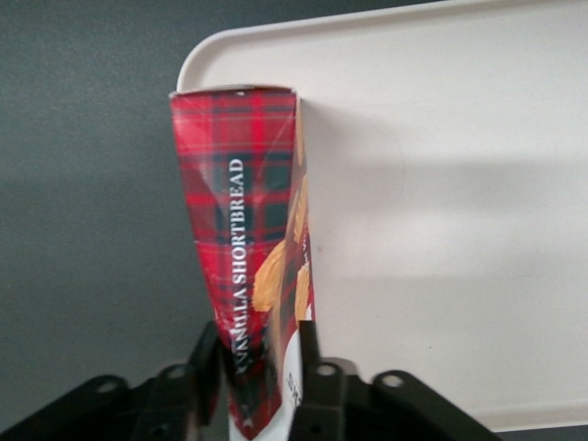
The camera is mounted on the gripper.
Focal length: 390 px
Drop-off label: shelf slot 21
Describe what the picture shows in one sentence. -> A red tartan box of vanilla shortbread sits between two black gripper fingers, beside a white tray on a dark grey surface.
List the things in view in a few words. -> Shortbread box, white tray, black gripper fingers
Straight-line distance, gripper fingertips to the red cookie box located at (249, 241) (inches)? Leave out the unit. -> 2.4
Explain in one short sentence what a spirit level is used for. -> A spirit level is used to check whether a surface is perfectly horizontal or vertical.
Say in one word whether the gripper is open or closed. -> Open
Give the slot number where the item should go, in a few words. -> Slot 21
